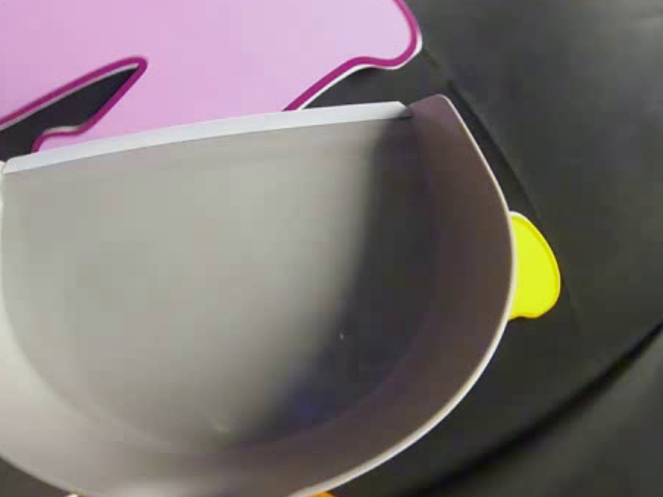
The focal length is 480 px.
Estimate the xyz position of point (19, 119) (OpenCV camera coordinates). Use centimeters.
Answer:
(-20.8, -10.6, 26.1)

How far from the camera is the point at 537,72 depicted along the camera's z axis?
325 mm

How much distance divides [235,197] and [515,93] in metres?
0.27

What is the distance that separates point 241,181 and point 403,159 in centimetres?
6.1

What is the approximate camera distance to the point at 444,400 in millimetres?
122

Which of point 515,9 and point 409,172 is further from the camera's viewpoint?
point 515,9

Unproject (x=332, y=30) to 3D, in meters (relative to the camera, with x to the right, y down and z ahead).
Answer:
(0.010, -0.159, 0.276)

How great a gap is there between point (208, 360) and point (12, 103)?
25.8 cm

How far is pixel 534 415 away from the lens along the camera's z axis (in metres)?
0.54

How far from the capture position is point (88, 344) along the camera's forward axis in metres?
0.14

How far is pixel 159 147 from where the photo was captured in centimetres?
16.3

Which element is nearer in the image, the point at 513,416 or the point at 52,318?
the point at 52,318

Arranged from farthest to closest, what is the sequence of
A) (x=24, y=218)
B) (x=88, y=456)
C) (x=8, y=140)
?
(x=8, y=140) > (x=24, y=218) > (x=88, y=456)

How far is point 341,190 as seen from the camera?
0.17m

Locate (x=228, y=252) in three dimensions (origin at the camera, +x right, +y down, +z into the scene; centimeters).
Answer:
(-3.5, 0.1, 15.6)

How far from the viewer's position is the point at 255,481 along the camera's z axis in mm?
114

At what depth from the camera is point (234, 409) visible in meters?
0.14

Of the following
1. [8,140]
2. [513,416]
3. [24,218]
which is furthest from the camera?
[513,416]

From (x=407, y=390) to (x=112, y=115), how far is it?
262 millimetres

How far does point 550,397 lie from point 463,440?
129 millimetres

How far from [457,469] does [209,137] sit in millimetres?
592

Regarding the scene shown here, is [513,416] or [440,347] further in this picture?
[513,416]

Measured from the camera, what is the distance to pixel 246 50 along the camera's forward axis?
0.27 m
